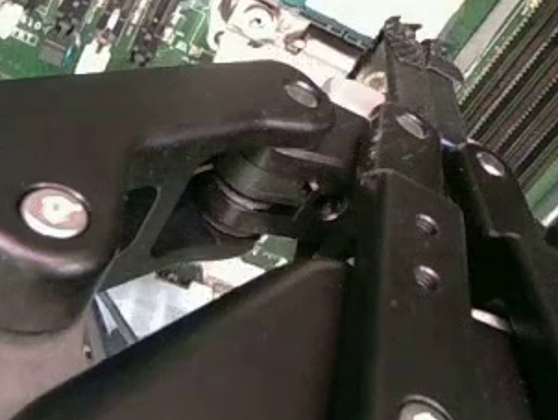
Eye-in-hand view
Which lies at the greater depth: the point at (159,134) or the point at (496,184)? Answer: the point at (496,184)
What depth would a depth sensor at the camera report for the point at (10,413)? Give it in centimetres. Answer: 6.5 cm
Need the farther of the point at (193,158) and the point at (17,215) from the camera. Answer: the point at (193,158)
